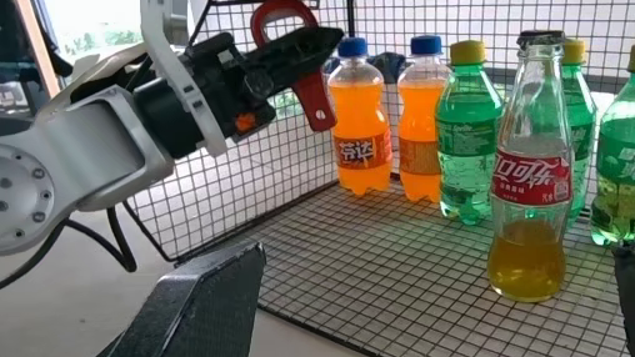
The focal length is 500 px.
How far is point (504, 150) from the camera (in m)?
0.312
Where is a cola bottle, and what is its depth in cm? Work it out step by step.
Location: (533, 190)
Endpoints: (526, 301), (538, 32)
Apparent size = √((538 - 526)² + (301 - 32)²) = 269 px
Physical size ≈ 17.0 cm
Depth = focal length × physical size / apparent size = 500 × 17.0 / 269 = 31.6 cm
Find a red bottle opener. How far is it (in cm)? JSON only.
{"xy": [310, 90], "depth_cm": 34.6}
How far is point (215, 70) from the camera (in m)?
0.290
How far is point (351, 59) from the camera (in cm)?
49.0
